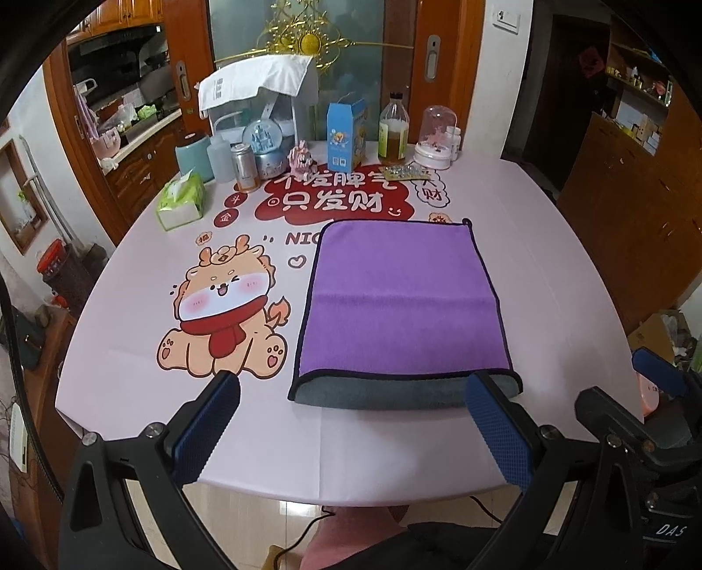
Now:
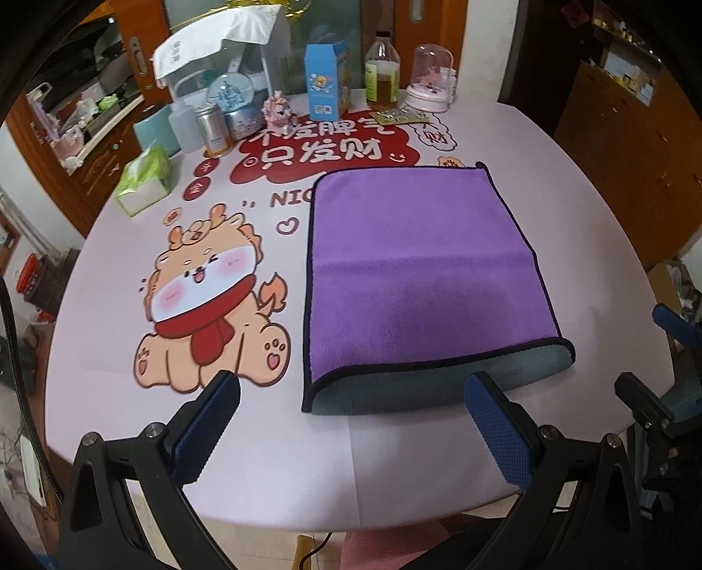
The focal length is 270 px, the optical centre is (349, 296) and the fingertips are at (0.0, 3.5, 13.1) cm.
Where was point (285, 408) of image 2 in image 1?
[276, 395]
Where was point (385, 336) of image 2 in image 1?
[359, 352]
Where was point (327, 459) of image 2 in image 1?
[301, 439]
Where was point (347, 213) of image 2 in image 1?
[345, 257]
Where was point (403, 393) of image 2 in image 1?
[366, 395]
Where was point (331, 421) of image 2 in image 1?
[309, 410]
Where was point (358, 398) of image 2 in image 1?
[331, 394]
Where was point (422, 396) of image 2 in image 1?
[381, 399]
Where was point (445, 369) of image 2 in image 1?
[405, 382]
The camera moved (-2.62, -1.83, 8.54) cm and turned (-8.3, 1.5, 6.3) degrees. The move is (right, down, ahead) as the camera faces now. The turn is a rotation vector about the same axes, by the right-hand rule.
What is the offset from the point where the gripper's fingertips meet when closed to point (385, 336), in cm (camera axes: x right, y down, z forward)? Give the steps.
Same point in image 1: (359, 352)
Lens distortion: small
Corrected for the turn = (359, 352) rotated by (8.3, -1.5, -6.3) degrees = (356, 311)
Disparity in x = 356 − 385 = -29 px
Pixels from centre = 356 − 349 = 7 px
Depth = (focal length × move right − pixels from centre × move ahead) / disparity = (270 × (-2.62) − 7 × 8.54) / (-29) = (-707.4 − 59.78) / (-29) = -767.18 / (-29) = 26.5 cm
Right of the camera = (x − centre x) × depth / focal length = (385 − 349) × 26.5 / 270 = 3.5 cm
Down from the camera = (y − centre y) × depth / focal length = (336 − 296) × 26.5 / 270 = 3.9 cm
From the fingertips = (right, down, depth) − fingertips = (3.5, 3.9, 26.5) − (0.0, 3.5, 13.1) = (3.5, 0.4, 13.4) cm
Would closing now pinch that exact spot? no
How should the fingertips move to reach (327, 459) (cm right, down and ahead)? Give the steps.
Same point in image 1: (301, 439)
Lens distortion: large, but it has little effect on this depth
Corrected for the turn = (301, 439) rotated by (8.3, -1.5, -6.3) degrees = (310, 397)
Disparity in y = 397 − 459 = -62 px
Pixels from centre = 397 − 296 = 101 px
Depth = (focal length × move down − pixels from centre × move ahead) / disparity = (270 × (-1.83) − 101 × 8.54) / (-62) = (-494.1 − 862.54) / (-62) = -1356.64 / (-62) = 21.9 cm
Right of the camera ≈ -2.1 cm
Down from the camera ≈ 15.2 cm
From the fingertips = (right, down, depth) − fingertips = (-2.1, 15.2, 21.9) − (0.0, 3.5, 13.1) = (-2.1, 11.7, 8.8) cm
Would closing now pinch that exact spot? no
